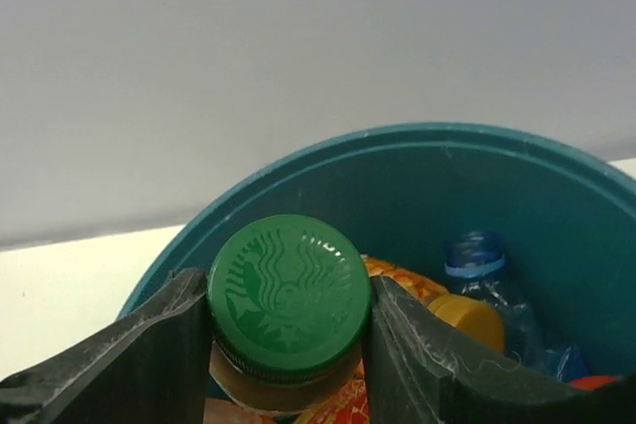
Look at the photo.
If the bin seen at <630, 286> were knocked straight sideways toward the closer of the photo's left and right edges, which edge would it head for, right or left?
right
Once the photo is flipped top to bottom, which side of the frame holds the bin seen at <630, 286>, right or left?
right
